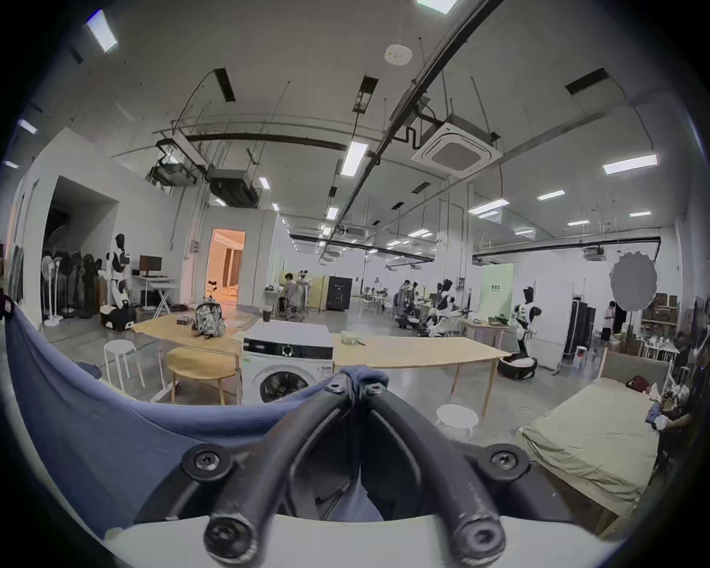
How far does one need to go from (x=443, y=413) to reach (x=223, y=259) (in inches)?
272.49

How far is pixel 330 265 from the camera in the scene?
832.5 centimetres

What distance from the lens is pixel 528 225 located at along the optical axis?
6.42 metres

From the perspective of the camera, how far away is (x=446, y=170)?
9.604ft

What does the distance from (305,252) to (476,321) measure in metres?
6.56

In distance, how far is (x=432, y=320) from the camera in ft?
14.07

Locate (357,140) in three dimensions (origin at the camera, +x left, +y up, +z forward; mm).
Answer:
(-36, 2245, 2804)

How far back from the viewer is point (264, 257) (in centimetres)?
579.5

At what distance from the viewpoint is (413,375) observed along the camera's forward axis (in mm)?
3043

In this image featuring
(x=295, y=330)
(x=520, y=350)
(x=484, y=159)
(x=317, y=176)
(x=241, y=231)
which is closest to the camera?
(x=295, y=330)

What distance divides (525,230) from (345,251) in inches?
298.05

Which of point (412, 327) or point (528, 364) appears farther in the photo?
point (412, 327)

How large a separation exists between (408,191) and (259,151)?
576.0 centimetres

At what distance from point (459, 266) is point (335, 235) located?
497.9cm

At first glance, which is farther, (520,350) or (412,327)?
(412,327)

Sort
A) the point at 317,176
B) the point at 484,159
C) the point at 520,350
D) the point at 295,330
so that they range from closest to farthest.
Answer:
the point at 295,330, the point at 484,159, the point at 520,350, the point at 317,176

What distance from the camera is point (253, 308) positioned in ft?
18.30

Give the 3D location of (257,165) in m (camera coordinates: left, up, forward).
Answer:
(3.549, 4.317, 6.376)

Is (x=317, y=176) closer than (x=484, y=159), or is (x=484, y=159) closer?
(x=484, y=159)

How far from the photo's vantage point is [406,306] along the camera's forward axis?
6.76 m

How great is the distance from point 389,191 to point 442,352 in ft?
25.23

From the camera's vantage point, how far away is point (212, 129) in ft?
11.91

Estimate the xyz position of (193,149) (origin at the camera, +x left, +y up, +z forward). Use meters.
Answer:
(3.094, 2.582, 2.686)
